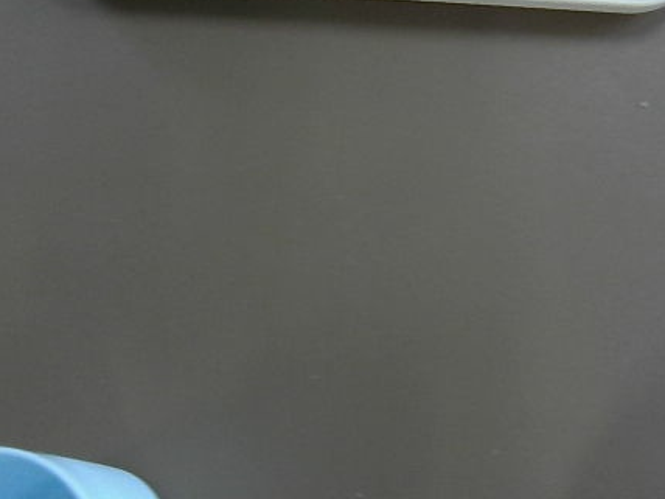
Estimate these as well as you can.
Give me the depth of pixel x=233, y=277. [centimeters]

Approx. 30.4 cm.

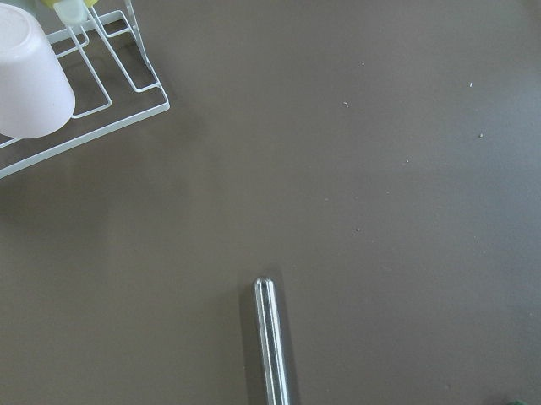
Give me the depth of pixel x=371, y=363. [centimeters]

Approx. 41.2 cm.

